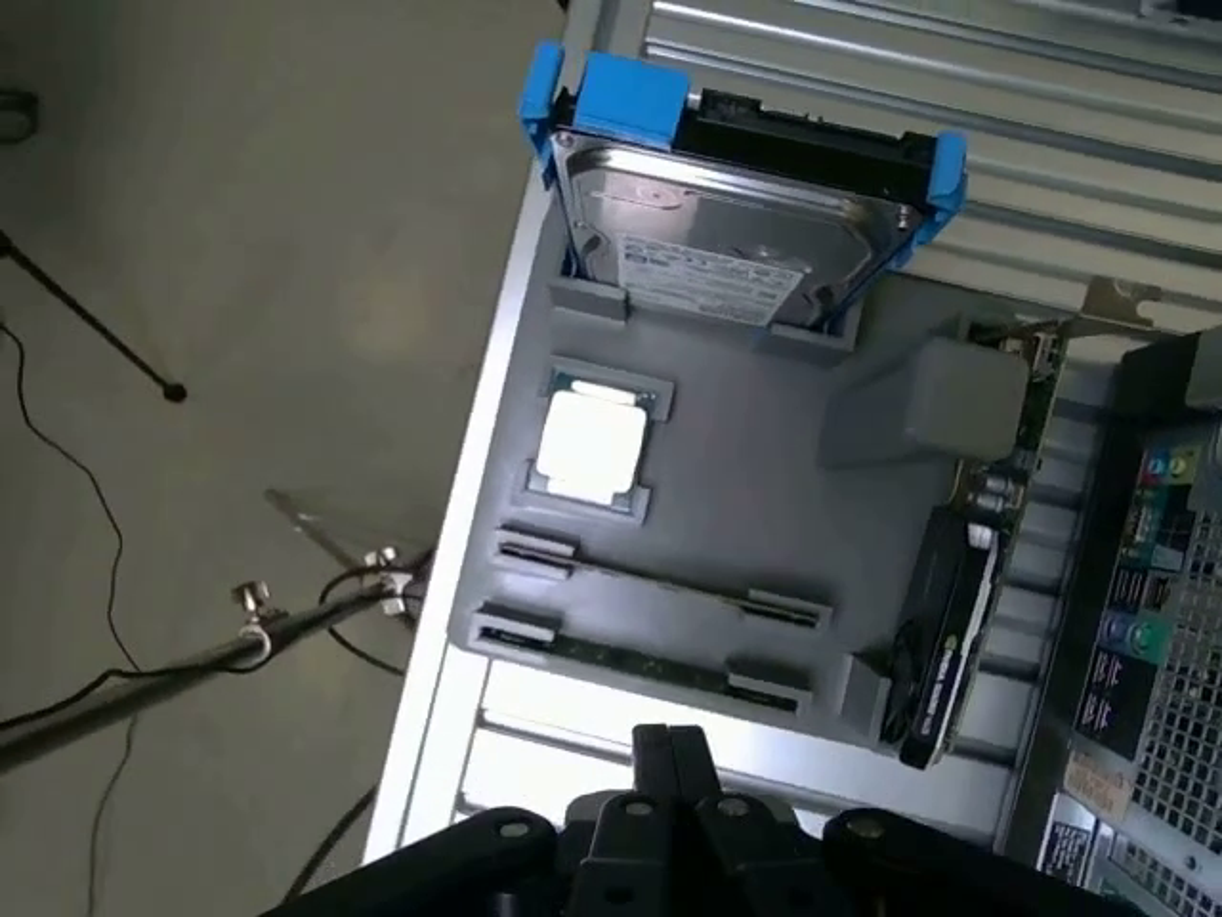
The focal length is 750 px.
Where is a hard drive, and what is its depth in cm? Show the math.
Position in the image: (722, 209)
Edges: (545, 162), (912, 248)
Size in pixels = sqrt((912 - 545)^2 + (248 - 162)^2) = 377 px
Physical size ≈ 10.7 cm
Distance from the camera = focal length * physical size / size in pixels = 750 * 10.7 / 377 = 21.3 cm
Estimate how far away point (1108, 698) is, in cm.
30.0
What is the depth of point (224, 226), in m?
1.25
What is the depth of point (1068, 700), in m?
0.32
